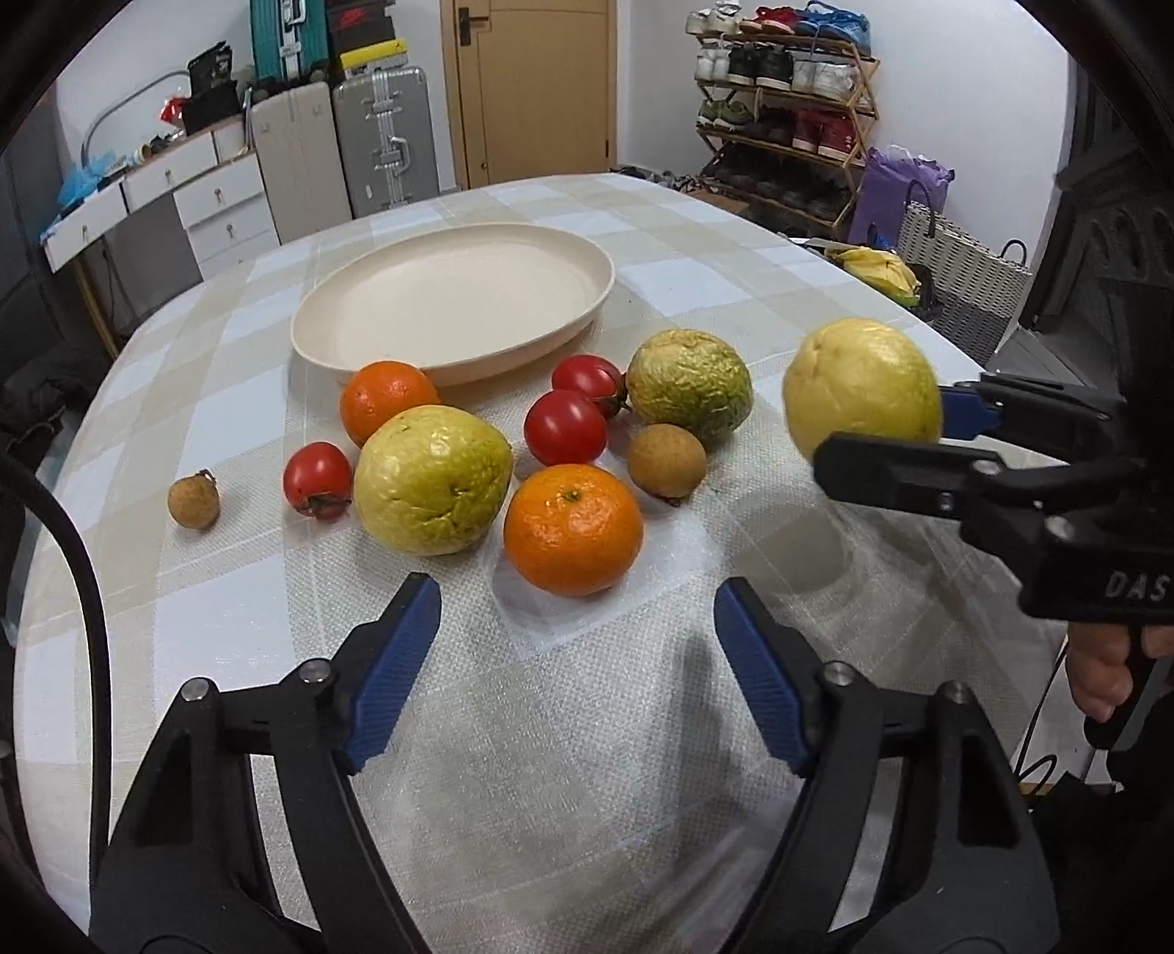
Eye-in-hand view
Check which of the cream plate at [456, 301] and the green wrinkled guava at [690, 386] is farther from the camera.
The cream plate is deeper.
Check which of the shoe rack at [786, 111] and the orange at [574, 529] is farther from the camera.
The shoe rack is deeper.
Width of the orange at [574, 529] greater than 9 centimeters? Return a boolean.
false
